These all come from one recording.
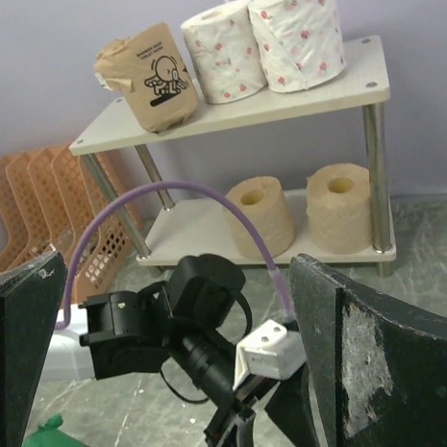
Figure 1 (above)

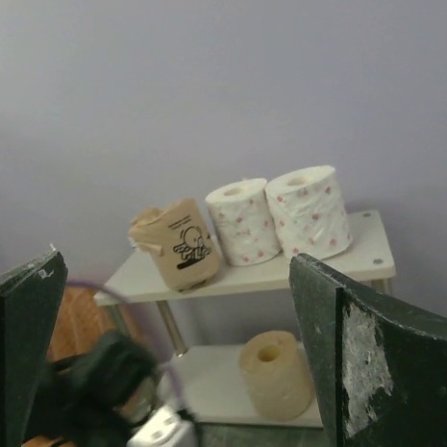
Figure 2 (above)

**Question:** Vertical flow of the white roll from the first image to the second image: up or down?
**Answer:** Down

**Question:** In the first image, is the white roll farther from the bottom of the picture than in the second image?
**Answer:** Yes

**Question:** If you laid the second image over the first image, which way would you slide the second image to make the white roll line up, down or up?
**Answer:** Up

